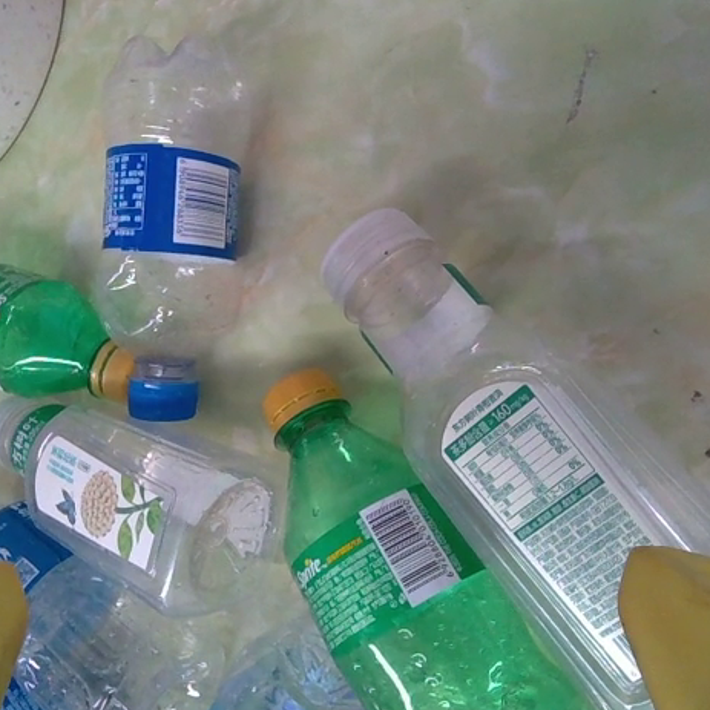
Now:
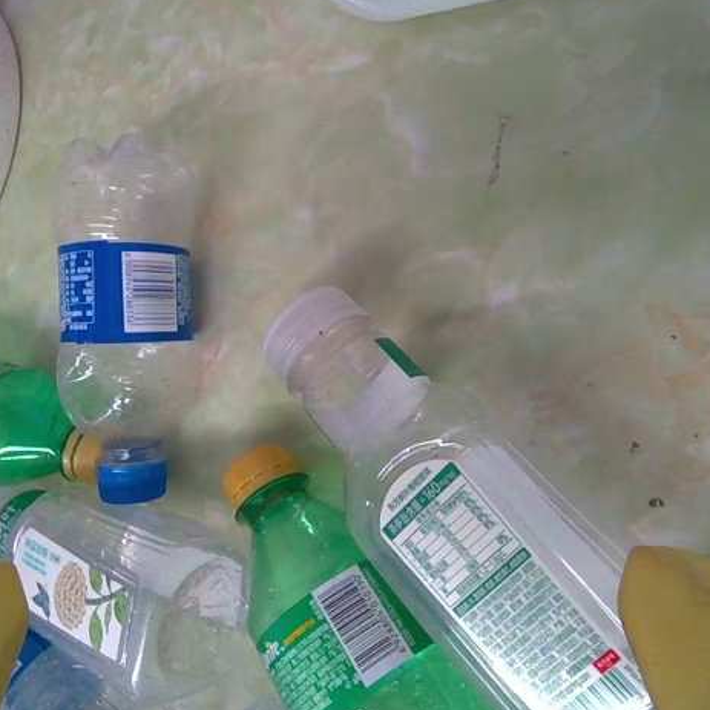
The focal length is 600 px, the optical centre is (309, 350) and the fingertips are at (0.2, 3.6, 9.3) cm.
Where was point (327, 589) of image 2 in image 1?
[375, 510]
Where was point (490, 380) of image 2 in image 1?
[549, 320]
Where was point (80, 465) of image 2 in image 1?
[108, 381]
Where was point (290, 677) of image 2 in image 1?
[331, 594]
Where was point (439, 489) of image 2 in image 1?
[510, 412]
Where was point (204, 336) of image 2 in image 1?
[247, 260]
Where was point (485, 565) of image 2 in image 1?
[553, 489]
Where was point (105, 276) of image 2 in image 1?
[157, 182]
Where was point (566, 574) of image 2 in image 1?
[639, 502]
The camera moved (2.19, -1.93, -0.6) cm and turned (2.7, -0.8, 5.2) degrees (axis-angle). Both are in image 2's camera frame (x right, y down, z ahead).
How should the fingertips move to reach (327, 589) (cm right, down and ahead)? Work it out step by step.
Same point in image 1: (375, 510)
Lens distortion: small
Corrected for the turn = (375, 510) rotated by (-2.7, 0.8, -5.2) degrees = (400, 534)
Parallax in x = 400 − 327 = 73 px
Pixels from centre = 400 − 309 = 91 px
Depth = (focal length × move right − pixels from centre × move ahead) / parallax = (600 × 2.19 − 91 × (-0.6)) / 73 = (1314 − (-54.6)) / 73 = 1368.6 / 73 = 18.7 cm
Right of the camera = (x − centre x) × depth / focal length = (327 − 309) × 18.7 / 600 = 0.6 cm
Down from the camera = (y − centre y) × depth / focal length = (589 − 350) × 18.7 / 600 = 7.4 cm
Offset = (right, down, depth) − fingertips = (0.6, 7.4, 18.7) − (0.2, 3.6, 9.3) = (0.4, 3.8, 9.4) cm
Between the fingers? no
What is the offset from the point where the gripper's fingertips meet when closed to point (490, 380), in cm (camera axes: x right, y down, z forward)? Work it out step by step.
Same point in image 1: (549, 320)
Lens distortion: small
Corrected for the turn = (549, 320) rotated by (-2.7, 0.8, -5.2) degrees = (556, 326)
Parallax in x = 556 − 490 = 66 px
Pixels from centre = 556 − 309 = 247 px
Depth = (focal length × move right − pixels from centre × move ahead) / parallax = (600 × 2.19 − 247 × (-0.6)) / 66 = (1314 − (-148.2)) / 66 = 1462.2 / 66 = 22.2 cm
Right of the camera = (x − centre x) × depth / focal length = (490 − 309) × 22.2 / 600 = 6.7 cm
Down from the camera = (y − centre y) × depth / focal length = (380 − 350) × 22.2 / 600 = 1.1 cm
Offset = (right, down, depth) − fingertips = (6.7, 1.1, 22.2) − (0.2, 3.6, 9.3) = (6.5, -2.5, 12.9) cm
Between the fingers? no
